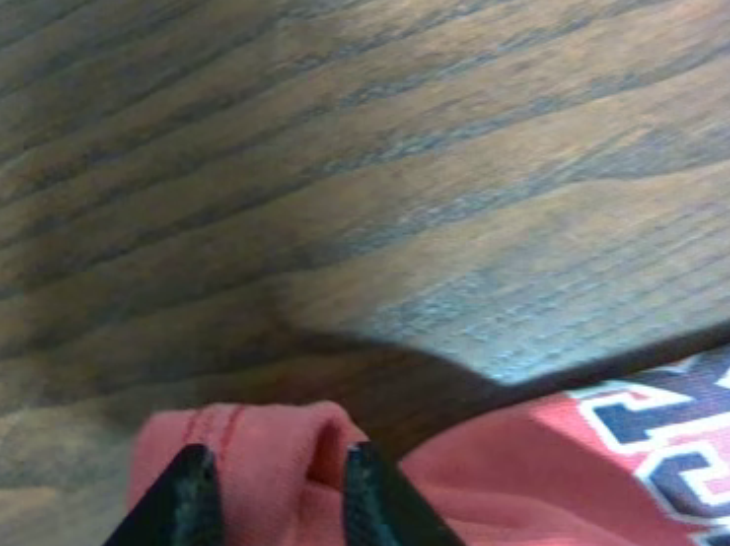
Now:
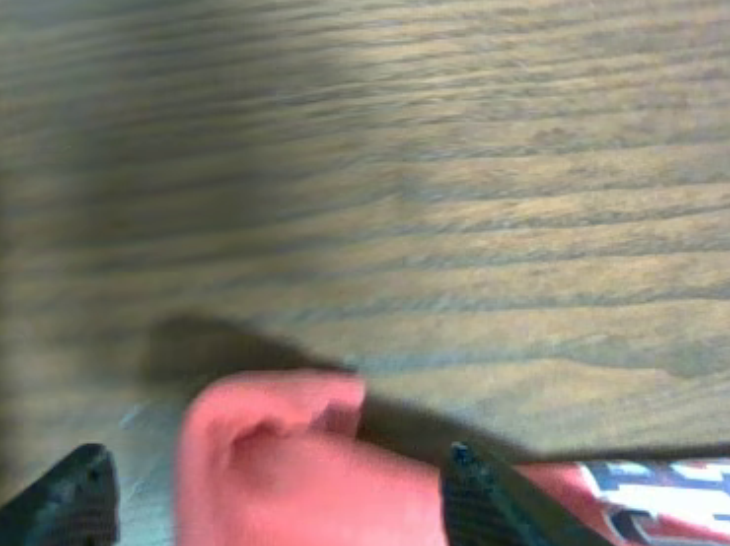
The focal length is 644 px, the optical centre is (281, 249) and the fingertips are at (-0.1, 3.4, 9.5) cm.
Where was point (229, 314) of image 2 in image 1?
[110, 237]
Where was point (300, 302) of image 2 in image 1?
[199, 197]
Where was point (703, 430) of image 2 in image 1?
out of view
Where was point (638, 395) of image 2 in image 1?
[713, 203]
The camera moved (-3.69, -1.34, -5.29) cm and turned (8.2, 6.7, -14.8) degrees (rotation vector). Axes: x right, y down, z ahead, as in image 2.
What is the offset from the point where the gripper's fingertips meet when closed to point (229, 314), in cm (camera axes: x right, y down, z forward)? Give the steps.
Match in image 1: (110, 237)
Lens distortion: small
With the camera's turn undone = (110, 237) rotated by (-8.2, -6.7, 14.8) degrees = (24, 275)
Parallax in x = 24 - 229 = -205 px
Pixels from centre = 24 - 281 = -257 px
Depth = (focal length × move right - pixels from centre × move ahead) / parallax = (644 × (-3.69) - (-257) × (-5.29)) / (-205) = (-2376.36 - 1359.53) / (-205) = -3735.89 / (-205) = 18.2 cm
Right of the camera = (x - centre x) × depth / focal length = (229 - 281) × 18.2 / 644 = -1.5 cm
Down from the camera = (y - centre y) × depth / focal length = (314 - 249) × 18.2 / 644 = 1.8 cm
From the fingertips = (right, down, depth) - fingertips = (-1.5, 1.8, 18.2) - (-0.1, 3.4, 9.5) = (-1.4, -1.6, 8.7) cm
Between the fingers? no
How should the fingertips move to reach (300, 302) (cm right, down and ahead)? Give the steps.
Match in image 1: (199, 197)
Lens distortion: small
With the camera's turn undone = (199, 197) rotated by (-8.2, -6.7, 14.8) degrees = (127, 259)
Parallax in x = 127 - 300 = -173 px
Pixels from centre = 127 - 281 = -154 px
Depth = (focal length × move right - pixels from centre × move ahead) / parallax = (644 × (-3.69) - (-154) × (-5.29)) / (-173) = (-2376.36 - 814.66) / (-173) = -3191.02 / (-173) = 18.4 cm
Right of the camera = (x - centre x) × depth / focal length = (300 - 281) × 18.4 / 644 = 0.5 cm
Down from the camera = (y - centre y) × depth / focal length = (302 - 249) × 18.4 / 644 = 1.5 cm
From the fingertips = (right, down, depth) - fingertips = (0.5, 1.5, 18.4) - (-0.1, 3.4, 9.5) = (0.6, -1.9, 8.9) cm
Between the fingers? no
